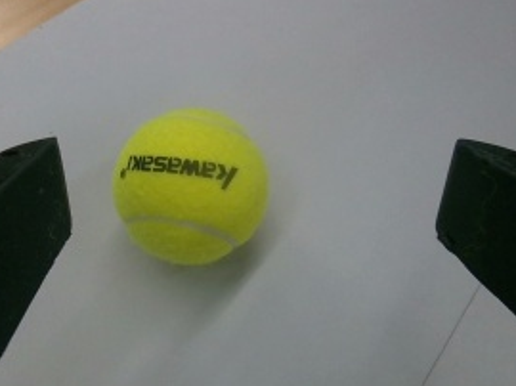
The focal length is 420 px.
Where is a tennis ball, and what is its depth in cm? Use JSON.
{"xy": [190, 176], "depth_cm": 15.0}
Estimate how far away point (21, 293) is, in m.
0.077
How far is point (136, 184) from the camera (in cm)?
15.6
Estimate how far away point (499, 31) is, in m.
0.291
